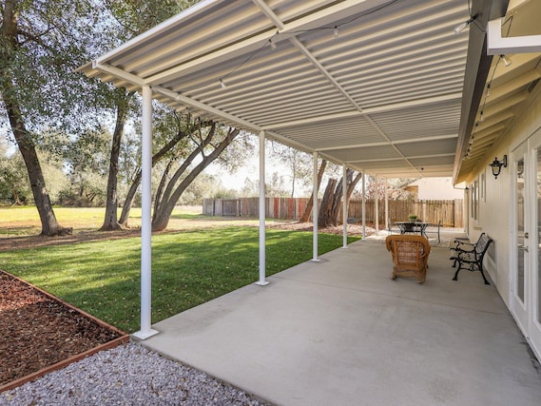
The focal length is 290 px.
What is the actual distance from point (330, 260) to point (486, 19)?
20.5 feet

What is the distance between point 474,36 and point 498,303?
4.12 meters

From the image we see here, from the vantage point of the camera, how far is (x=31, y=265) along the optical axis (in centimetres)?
611

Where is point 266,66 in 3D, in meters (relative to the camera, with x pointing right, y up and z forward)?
(-0.04, 1.40, 3.00)

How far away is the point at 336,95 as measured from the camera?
12.3ft

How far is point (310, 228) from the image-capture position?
572 inches

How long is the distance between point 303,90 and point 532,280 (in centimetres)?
312

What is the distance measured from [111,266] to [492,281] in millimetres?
7441

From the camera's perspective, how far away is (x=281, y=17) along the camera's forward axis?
2189mm

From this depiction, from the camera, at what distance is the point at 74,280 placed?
17.0ft

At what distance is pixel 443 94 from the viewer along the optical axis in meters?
3.66

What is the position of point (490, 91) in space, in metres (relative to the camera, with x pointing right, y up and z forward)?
(2.16, 1.10, 2.95)

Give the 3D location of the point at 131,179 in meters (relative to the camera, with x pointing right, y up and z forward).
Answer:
(-7.70, 1.32, 15.99)

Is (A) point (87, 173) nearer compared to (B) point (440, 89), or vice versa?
(B) point (440, 89)

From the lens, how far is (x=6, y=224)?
14.0 m

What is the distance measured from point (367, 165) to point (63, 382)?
9.85 m

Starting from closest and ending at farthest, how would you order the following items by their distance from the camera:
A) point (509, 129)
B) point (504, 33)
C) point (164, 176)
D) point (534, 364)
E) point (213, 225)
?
point (504, 33), point (534, 364), point (509, 129), point (164, 176), point (213, 225)

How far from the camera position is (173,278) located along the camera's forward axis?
544 cm

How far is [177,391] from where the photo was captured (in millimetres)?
2240

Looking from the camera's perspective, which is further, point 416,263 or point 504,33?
point 416,263

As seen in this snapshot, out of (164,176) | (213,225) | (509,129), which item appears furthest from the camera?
(213,225)

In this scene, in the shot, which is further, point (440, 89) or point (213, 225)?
point (213, 225)

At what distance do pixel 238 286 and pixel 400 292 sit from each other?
2647 millimetres
